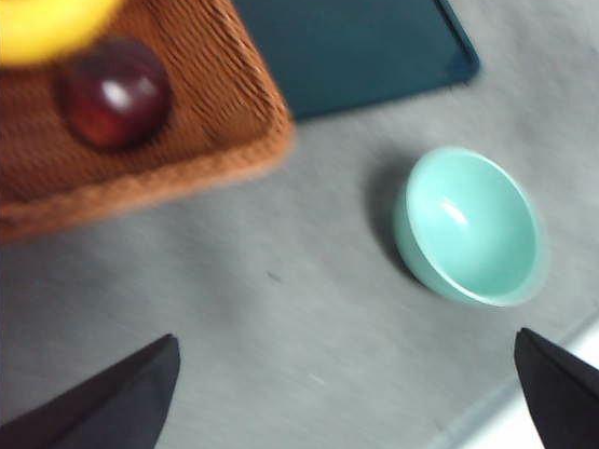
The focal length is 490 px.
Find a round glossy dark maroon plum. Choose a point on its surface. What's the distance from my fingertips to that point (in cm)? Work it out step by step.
Where the fingertips would meet: at (353, 345), depth ≈ 12.3 cm
Round glossy dark maroon plum: at (114, 92), depth ≈ 26.4 cm
Ahead = object depth - fingertip depth = 26.4 - 12.3 = 14.1 cm
Right of the fingertips ≈ -12.7 cm
Down from the fingertips ≈ -10.2 cm
Total distance = √(ahead² + right² + down²) = √(14.1² + (-12.7)² + (-10.2)²) = 21.5 cm
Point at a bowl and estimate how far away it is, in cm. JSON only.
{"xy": [466, 223], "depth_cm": 42.5}
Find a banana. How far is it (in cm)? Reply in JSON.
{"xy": [52, 13], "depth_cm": 28.0}
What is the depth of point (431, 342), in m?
0.37
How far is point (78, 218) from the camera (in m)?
0.24
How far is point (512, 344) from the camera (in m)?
0.41
